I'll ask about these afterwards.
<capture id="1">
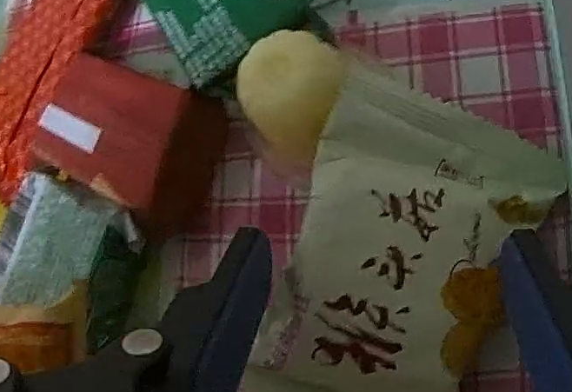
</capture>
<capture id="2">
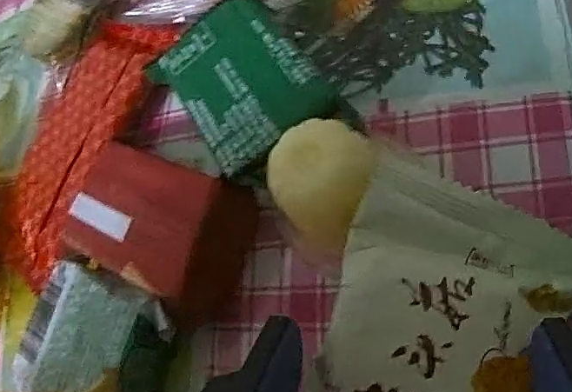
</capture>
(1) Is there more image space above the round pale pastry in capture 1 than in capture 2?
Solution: no
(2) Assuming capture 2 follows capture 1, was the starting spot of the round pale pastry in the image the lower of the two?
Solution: no
